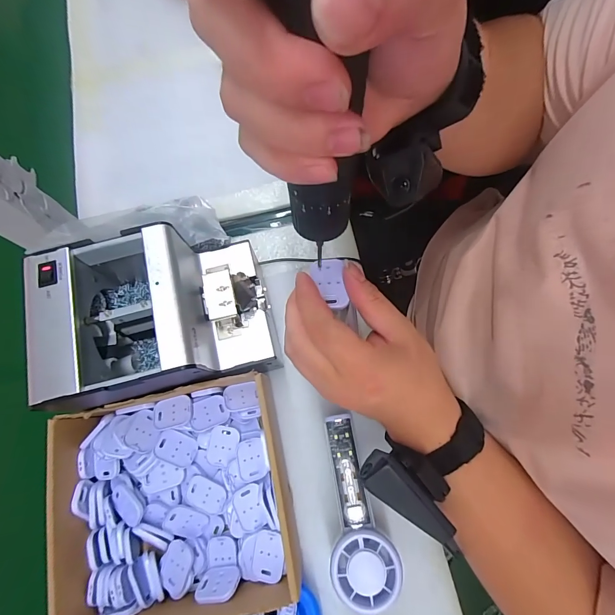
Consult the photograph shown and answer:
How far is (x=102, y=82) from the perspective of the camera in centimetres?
52.4

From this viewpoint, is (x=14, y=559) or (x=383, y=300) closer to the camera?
(x=383, y=300)

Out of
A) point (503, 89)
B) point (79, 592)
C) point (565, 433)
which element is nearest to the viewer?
point (565, 433)

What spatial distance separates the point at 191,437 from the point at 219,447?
0.03m

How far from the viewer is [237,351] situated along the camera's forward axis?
32.3 centimetres

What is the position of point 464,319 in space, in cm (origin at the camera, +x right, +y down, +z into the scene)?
(14.2, 1.1, 31.5)

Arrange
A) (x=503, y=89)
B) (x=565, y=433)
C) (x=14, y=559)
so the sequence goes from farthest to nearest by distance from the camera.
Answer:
(x=14, y=559), (x=503, y=89), (x=565, y=433)

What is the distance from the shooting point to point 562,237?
22.5cm

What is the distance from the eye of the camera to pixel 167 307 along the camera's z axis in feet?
0.88

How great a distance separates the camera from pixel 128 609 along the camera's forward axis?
0.996 feet

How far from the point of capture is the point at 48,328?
26.8 centimetres

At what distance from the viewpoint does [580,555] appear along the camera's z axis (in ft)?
0.79

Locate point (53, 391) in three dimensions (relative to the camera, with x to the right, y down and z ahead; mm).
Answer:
(-185, 61, 253)

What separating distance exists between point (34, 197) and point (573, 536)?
521 mm

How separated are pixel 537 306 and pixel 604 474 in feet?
0.36

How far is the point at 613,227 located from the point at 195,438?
0.37m

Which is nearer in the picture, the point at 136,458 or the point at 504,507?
the point at 504,507

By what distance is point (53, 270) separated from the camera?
279 mm

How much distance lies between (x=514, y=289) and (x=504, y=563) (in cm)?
20.6

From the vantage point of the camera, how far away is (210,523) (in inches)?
13.51

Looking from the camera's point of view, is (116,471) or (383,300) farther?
(116,471)

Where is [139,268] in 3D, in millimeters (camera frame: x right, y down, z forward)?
(-171, -40, 355)

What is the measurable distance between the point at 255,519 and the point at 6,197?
36.0 cm
